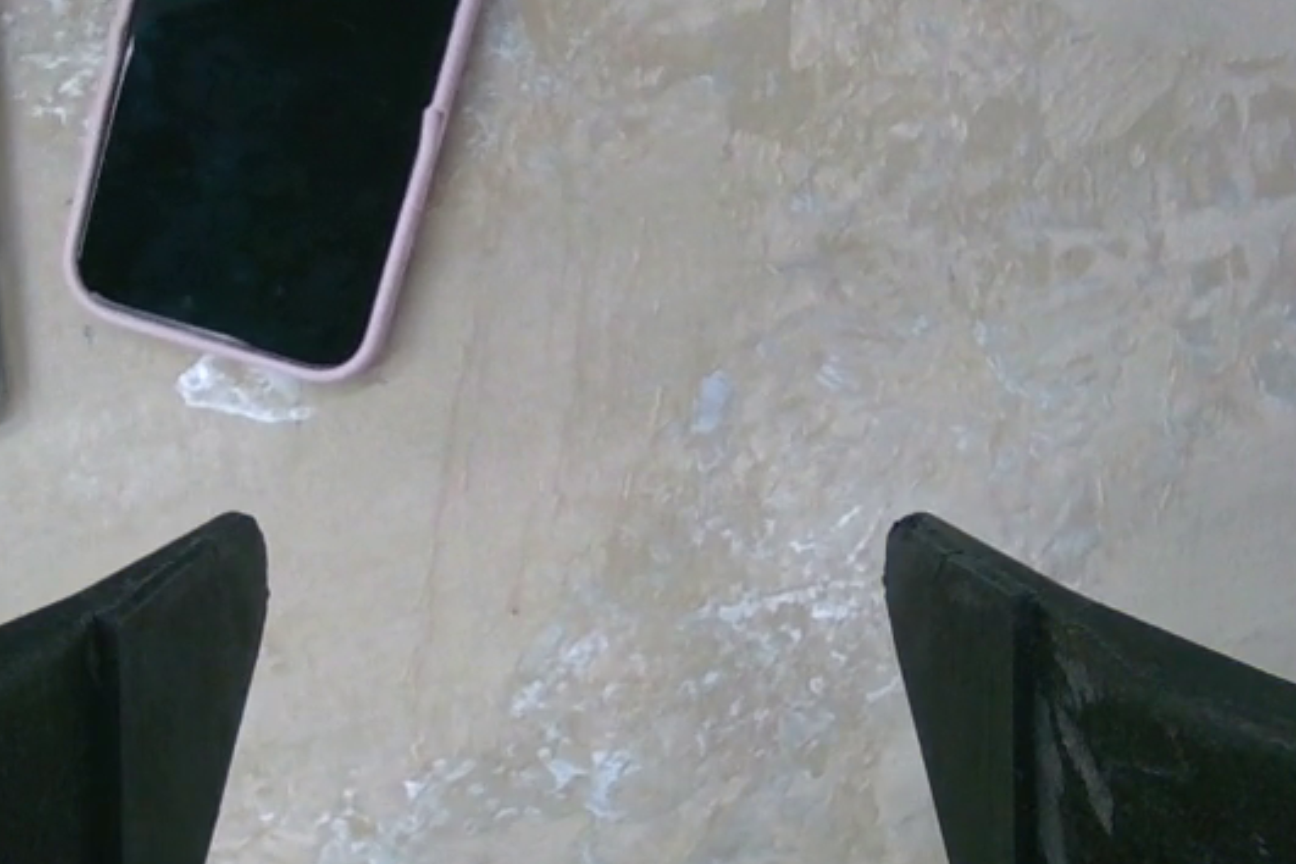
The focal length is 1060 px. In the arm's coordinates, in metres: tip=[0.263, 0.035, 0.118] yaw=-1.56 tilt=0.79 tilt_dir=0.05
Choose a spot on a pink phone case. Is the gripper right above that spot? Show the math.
Pink phone case: at (189, 338)
Where the gripper would land: (596, 442)
Offset right in the image ≈ -0.093 m
Offset up in the image ≈ 0.025 m
Image right, in the arm's axes = (cos(yaw), sin(yaw)) = (cos(-1.56), sin(-1.56)) = (0.011, -1.000)
Image up, in the arm's axes = (-sin(yaw), cos(yaw)) = (1.000, 0.011)
Move = offset right × image right + offset up × image up = -0.093 × (0.011, -1.000) + 0.025 × (1.000, 0.011) = (0.024, 0.093) m
Target = tip + move = (0.263, 0.035) + (0.024, 0.093) = (0.287, 0.128) m
Length of the move = √(0.024² + 0.093²) = 0.096 m
Lined up (within 0.02 m)? 0.096 ≥ 0.02, so no
